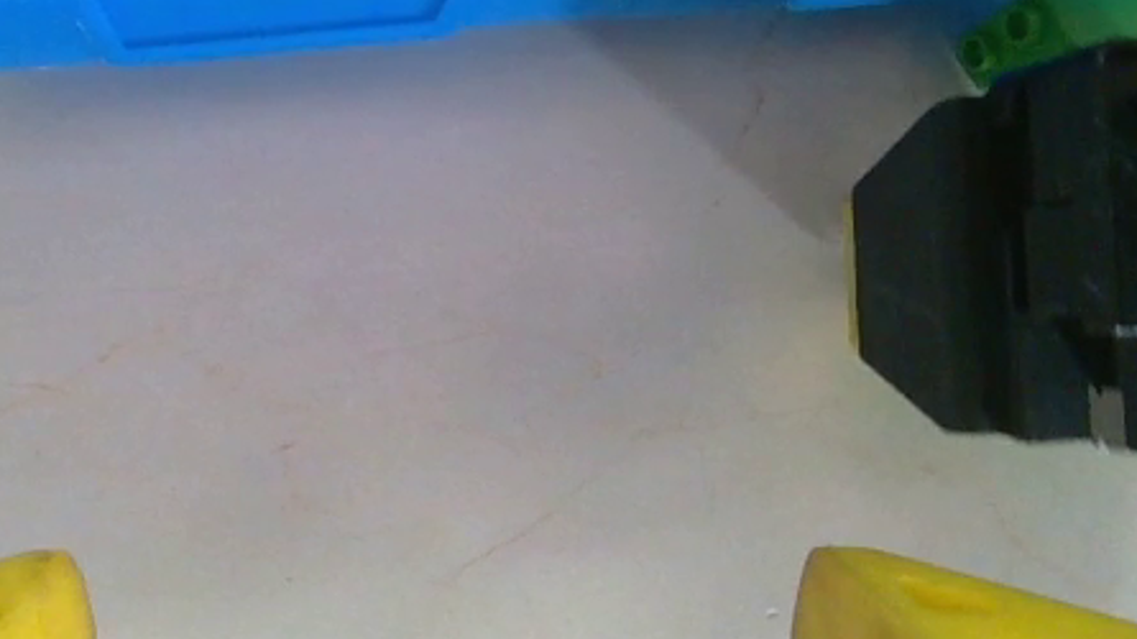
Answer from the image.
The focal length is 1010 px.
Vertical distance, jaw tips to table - 12cm
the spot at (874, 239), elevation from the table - 4cm
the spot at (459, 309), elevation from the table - 0cm
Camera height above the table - 22cm
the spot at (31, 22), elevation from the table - 5cm
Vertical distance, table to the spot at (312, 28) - 3cm
